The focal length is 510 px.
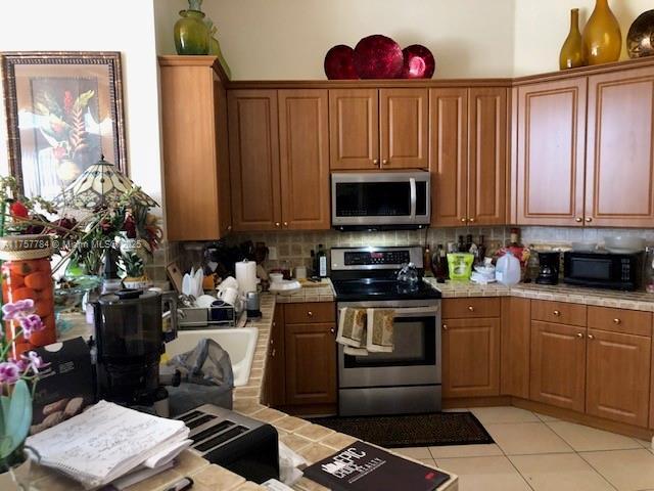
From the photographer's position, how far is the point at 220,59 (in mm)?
3197

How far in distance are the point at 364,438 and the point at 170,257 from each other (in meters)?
1.60

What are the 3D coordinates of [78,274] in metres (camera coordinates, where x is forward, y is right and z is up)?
(2.47, -1.20, -0.14)

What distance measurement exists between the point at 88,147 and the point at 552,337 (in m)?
3.02

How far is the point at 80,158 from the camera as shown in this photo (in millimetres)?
2752

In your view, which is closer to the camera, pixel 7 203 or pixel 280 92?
pixel 7 203

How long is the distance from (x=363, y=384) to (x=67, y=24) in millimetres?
2734

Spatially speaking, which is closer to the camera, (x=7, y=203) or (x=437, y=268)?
(x=7, y=203)

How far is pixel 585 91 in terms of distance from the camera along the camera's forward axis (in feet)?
10.8

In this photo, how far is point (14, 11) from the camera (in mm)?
2664

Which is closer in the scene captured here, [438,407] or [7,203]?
[7,203]

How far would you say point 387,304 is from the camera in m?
3.37

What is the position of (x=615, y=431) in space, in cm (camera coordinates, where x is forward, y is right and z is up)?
(316, 178, -115)

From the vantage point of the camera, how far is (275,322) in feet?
10.8

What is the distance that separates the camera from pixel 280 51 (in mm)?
3824

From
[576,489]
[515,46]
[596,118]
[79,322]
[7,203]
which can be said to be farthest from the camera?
[515,46]

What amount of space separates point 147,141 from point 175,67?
17.8 inches

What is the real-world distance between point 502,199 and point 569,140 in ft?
1.93

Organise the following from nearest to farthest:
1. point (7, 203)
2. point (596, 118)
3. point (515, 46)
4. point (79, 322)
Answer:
1. point (7, 203)
2. point (79, 322)
3. point (596, 118)
4. point (515, 46)

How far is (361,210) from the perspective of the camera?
143 inches

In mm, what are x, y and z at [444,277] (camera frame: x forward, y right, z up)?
(3797, 867, -239)

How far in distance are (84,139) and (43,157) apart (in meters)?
0.23

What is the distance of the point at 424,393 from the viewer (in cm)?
346
